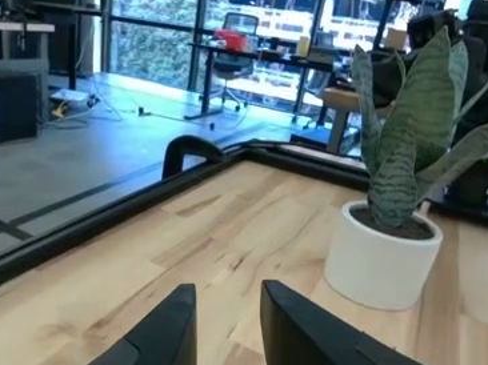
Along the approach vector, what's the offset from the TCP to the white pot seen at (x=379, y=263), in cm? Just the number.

25.9

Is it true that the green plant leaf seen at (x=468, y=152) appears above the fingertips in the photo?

yes

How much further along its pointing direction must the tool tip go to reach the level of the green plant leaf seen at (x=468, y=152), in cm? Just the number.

24.7

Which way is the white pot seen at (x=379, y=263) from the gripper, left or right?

right

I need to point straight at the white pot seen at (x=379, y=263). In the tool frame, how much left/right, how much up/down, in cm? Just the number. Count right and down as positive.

[16.3, 10.9]

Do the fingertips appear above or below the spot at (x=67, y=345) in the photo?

above

